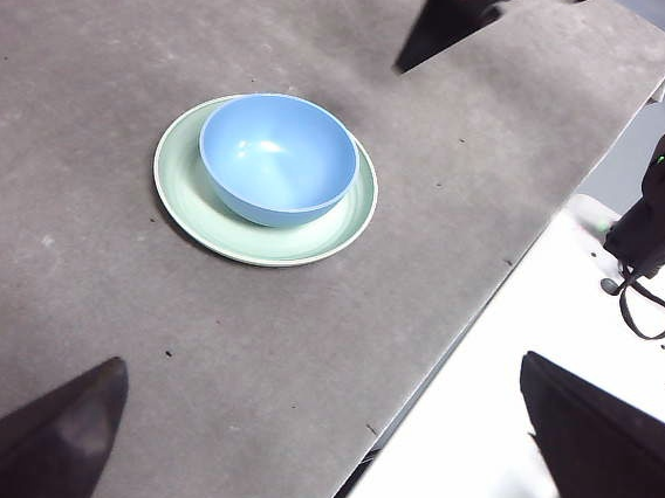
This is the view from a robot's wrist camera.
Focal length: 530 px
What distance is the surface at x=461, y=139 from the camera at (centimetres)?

60.3 cm

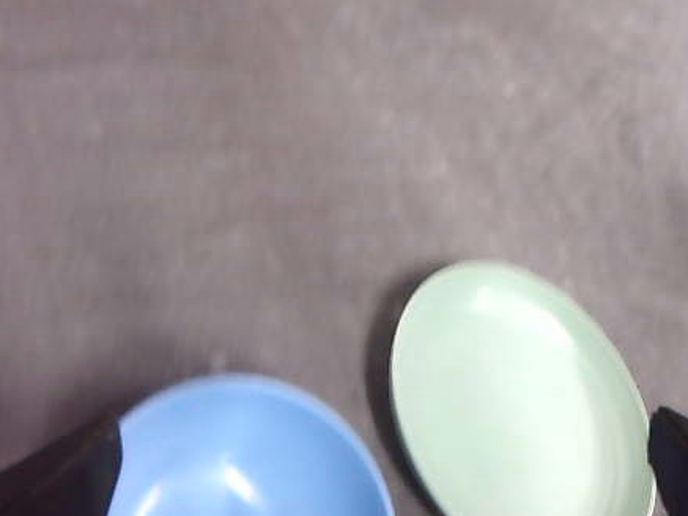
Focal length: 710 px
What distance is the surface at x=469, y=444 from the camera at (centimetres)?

41.7 cm

